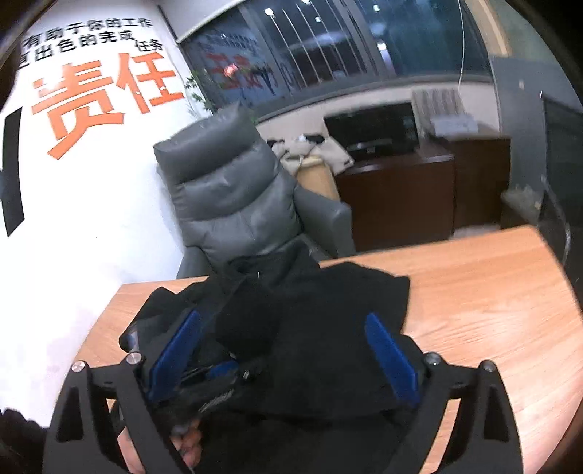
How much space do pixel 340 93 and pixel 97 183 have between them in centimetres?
157.6

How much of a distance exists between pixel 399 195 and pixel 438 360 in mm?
1257

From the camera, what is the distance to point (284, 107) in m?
1.44

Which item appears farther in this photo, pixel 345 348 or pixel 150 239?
pixel 150 239

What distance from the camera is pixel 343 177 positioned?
1.15 meters

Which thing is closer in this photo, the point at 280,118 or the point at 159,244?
the point at 159,244

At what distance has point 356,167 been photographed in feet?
3.71

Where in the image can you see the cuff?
(247, 327)

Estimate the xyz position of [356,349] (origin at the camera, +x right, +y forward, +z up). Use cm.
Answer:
(9.5, 26.5, -13.6)

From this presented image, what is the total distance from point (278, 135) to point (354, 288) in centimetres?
152.6

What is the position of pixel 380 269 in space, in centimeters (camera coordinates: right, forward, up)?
(16.6, 36.1, -4.0)

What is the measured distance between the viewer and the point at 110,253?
801 millimetres

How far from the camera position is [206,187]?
100.2cm

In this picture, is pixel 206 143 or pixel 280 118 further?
pixel 280 118

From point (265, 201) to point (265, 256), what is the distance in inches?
24.18

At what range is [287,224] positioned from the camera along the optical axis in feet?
3.59

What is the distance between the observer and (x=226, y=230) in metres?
1.05

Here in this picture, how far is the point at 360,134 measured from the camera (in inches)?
43.15

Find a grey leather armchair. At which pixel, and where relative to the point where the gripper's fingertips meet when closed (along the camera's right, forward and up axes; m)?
(226, 190), offset (-0.276, 0.893, 0.304)
